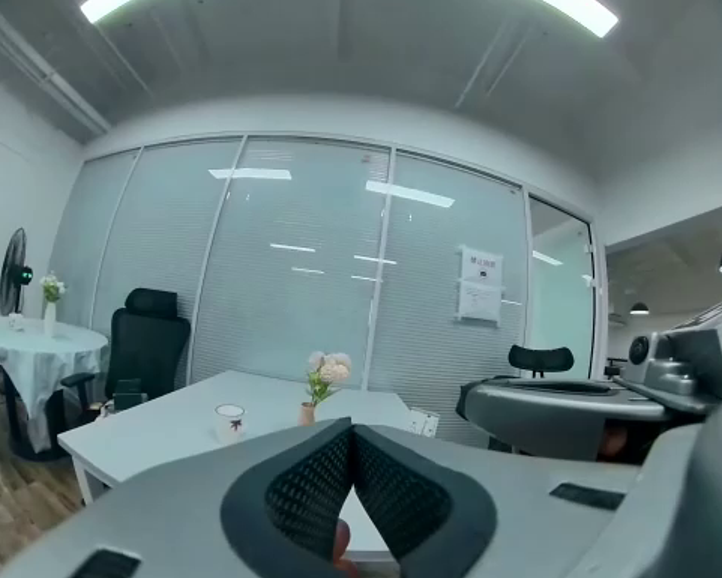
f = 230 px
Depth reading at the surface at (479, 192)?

1.53 meters

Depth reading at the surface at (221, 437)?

0.47 meters

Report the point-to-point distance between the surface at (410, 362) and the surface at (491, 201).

1.32 meters

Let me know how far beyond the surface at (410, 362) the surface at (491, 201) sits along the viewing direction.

0.23 meters

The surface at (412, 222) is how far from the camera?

1.44 meters

